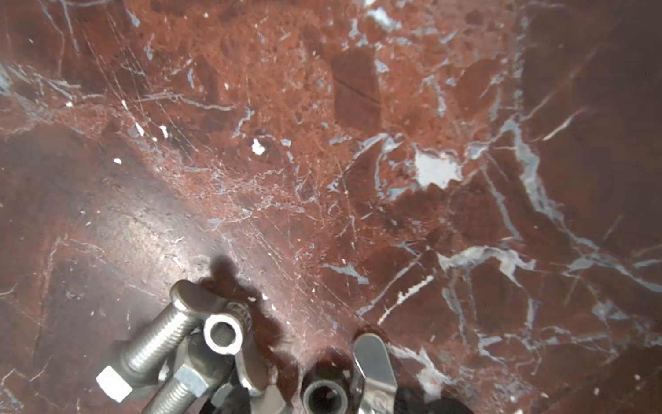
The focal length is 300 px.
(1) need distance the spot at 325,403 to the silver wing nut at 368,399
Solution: Around 2.1 centimetres.
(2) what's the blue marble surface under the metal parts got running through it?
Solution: It's reddish-brown, with pale grey-white veins.
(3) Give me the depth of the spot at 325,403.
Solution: It's 13.2 centimetres away.
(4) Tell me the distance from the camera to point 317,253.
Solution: I'd estimate 13.5 centimetres.
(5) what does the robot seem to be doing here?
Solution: It looks like it's handling or picking up metal fasteners from a tabletop, though the exact goal isn't clear.
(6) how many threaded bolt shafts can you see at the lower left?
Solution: There are two threaded shafts at the lower left.
